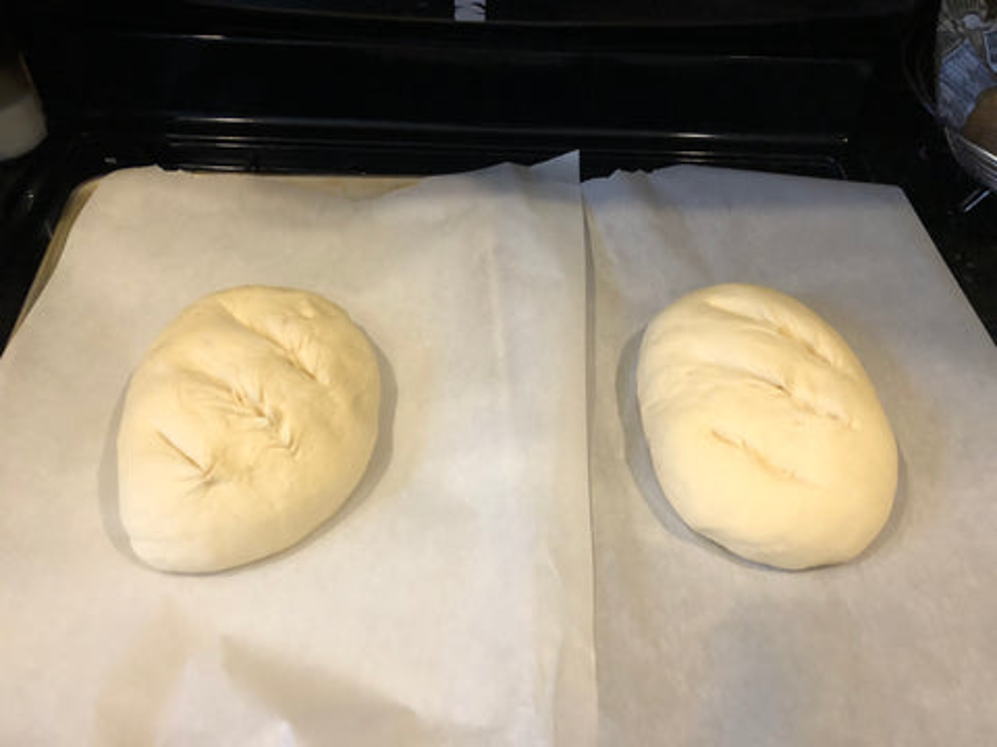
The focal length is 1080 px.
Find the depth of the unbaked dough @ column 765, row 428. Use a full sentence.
Seen from the camera, the unbaked dough @ column 765, row 428 lies at a depth of 66.4 centimetres.
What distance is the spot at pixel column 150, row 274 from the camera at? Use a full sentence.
The spot at pixel column 150, row 274 has a depth from the camera of 76.3 centimetres.
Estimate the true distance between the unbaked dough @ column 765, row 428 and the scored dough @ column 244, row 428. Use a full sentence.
From the unbaked dough @ column 765, row 428 to the scored dough @ column 244, row 428 it is 31.7 centimetres.
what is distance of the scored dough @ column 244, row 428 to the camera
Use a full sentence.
The camera sees the scored dough @ column 244, row 428 at a depth of 65.0 centimetres.
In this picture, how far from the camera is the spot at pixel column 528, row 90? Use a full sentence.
By my estimate, the spot at pixel column 528, row 90 is 80.4 centimetres from the camera.
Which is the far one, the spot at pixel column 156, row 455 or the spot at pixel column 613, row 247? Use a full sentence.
Checking the spot at pixel column 156, row 455 against the spot at pixel column 613, row 247, the farther from the camera turns out to be the spot at pixel column 613, row 247.
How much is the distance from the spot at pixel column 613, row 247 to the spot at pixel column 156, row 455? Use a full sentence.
The distance separating the spot at pixel column 613, row 247 and the spot at pixel column 156, row 455 is roughly 36.3 centimetres.
